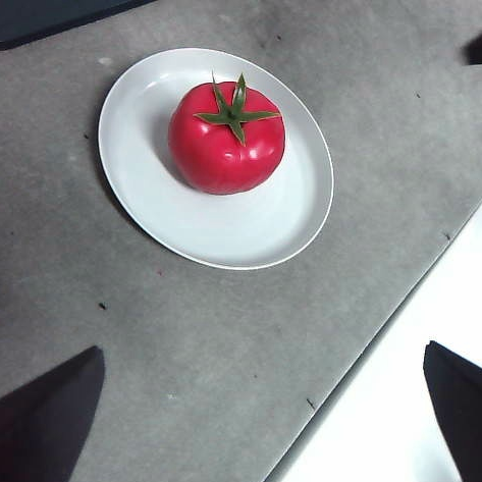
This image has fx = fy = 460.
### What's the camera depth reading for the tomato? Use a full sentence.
From the lens, the tomato is about 30.3 cm away.

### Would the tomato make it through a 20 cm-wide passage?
Yes

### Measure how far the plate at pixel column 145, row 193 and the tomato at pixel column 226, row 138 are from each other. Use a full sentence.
The segment joining the plate and the tomato has a length of 7.2 cm.

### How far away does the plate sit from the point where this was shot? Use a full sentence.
The plate is at a depth of 32.6 cm.

